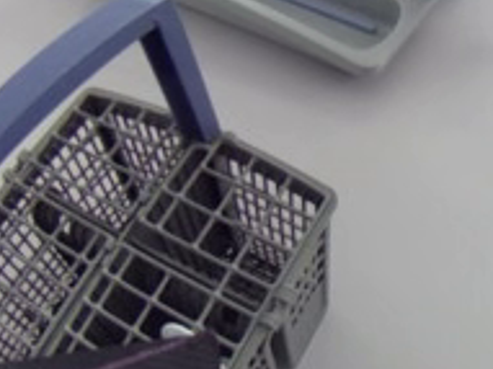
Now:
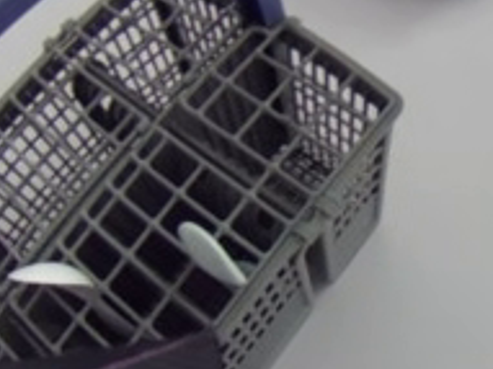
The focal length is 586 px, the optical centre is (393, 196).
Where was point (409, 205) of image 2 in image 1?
[352, 287]
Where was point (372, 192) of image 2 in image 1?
[319, 280]
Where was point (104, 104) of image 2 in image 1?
[66, 227]
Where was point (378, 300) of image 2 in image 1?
out of view
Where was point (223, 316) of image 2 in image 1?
out of view
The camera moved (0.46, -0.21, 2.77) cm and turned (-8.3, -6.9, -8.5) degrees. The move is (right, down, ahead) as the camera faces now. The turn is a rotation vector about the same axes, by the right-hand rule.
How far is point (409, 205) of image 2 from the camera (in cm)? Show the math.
In image 1: (352, 287)
Lens distortion: small
Without the rotation = (352, 287) rotated by (8.3, 6.9, 8.5) degrees = (416, 200)
Disparity in x = 416 - 409 = 7 px, too small to triangulate
Estimated depth: about 33.2 cm
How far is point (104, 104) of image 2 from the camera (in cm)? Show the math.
In image 1: (66, 227)
Lens distortion: too large to triangulate
Estimated depth: about 21.6 cm
